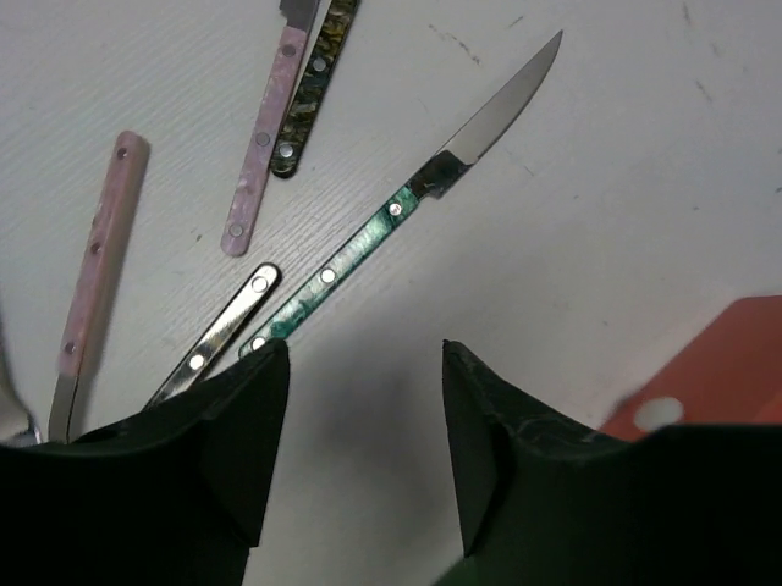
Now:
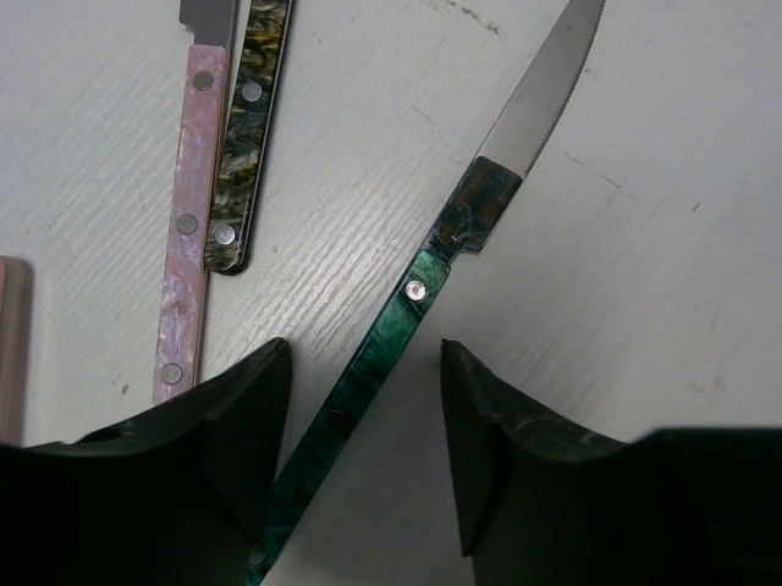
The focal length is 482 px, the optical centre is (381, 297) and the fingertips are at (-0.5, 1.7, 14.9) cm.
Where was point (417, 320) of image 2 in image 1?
[392, 227]
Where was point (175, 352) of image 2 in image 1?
[240, 217]
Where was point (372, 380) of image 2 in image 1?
[357, 257]
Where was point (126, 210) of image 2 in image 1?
[220, 122]
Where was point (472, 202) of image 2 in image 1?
[440, 167]
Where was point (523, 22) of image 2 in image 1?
[496, 61]
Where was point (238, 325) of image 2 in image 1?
[281, 211]
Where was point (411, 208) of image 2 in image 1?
[404, 160]
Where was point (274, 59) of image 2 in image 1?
[336, 47]
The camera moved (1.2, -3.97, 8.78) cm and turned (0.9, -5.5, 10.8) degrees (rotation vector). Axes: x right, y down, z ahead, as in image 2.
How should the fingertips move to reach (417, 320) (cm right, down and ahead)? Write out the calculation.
Same point in image 1: (392, 227)
Lens distortion: small
With the camera's turn undone = (392, 227) rotated by (-0.9, 5.5, -10.8) degrees = (425, 229)
Shift in y = 229 - 320 = -91 px
Pixels from centre = 229 - 297 = -68 px
Depth = (focal length * move down - pixels from centre * move ahead) / shift = (482 * (-3.97) - (-68) * 8.78) / (-91) = (-1913.54 - (-597.04)) / (-91) = -1316.5 / (-91) = 14.5 cm
Right of the camera = (x - centre x) * depth / focal length = (417 - 381) * 14.5 / 482 = 1.1 cm
Down from the camera = (y - centre y) * depth / focal length = (320 - 297) * 14.5 / 482 = 0.7 cm
Offset = (right, down, depth) - fingertips = (1.1, 0.7, 14.5) - (-0.5, 1.7, 14.9) = (1.6, -1.0, -0.4) cm
Would closing now pinch that exact spot? maybe
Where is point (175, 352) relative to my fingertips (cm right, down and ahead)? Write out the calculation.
Same point in image 1: (240, 217)
Lens distortion: small
With the camera's turn undone = (240, 217) rotated by (-0.9, 5.5, -10.8) degrees = (278, 249)
Shift in x = 278 - 175 = 103 px
Pixels from centre = 278 - 381 = -103 px
Depth = (focal length * move right - pixels from centre * move ahead) / shift = (482 * 1.2 - (-103) * 8.78) / 103 = (578.4 - (-904.34)) / 103 = 1482.74 / 103 = 14.4 cm
Right of the camera = (x - centre x) * depth / focal length = (175 - 381) * 14.4 / 482 = -6.2 cm
Down from the camera = (y - centre y) * depth / focal length = (352 - 297) * 14.4 / 482 = 1.6 cm
Offset = (right, down, depth) - fingertips = (-6.2, 1.6, 14.4) - (-0.5, 1.7, 14.9) = (-5.7, -0.1, -0.5) cm
Would closing now pinch that exact spot? no
